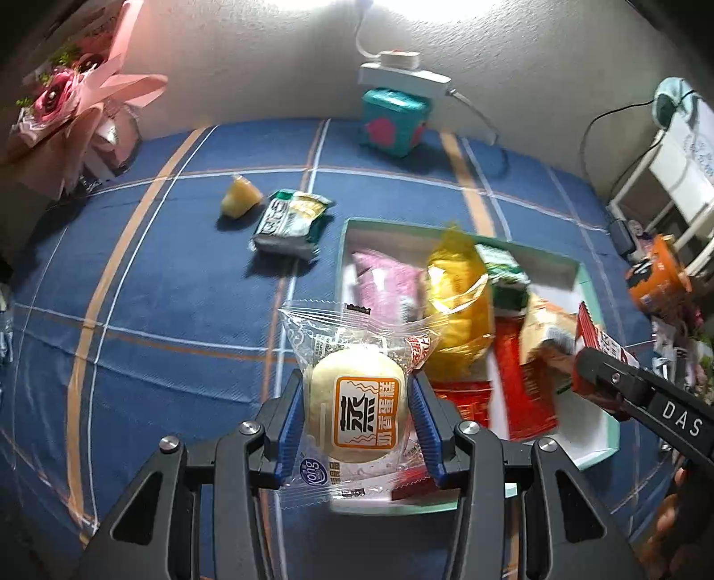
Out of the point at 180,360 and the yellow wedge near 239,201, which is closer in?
The point at 180,360 sits closer.

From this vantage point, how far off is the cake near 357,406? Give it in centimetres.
10 centimetres.

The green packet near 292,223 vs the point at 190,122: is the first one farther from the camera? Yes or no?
no

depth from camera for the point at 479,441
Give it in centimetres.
I'd say 7 centimetres.

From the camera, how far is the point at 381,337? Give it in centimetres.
The depth is 12 centimetres.

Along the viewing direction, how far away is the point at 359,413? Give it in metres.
Estimated at 0.10 metres.

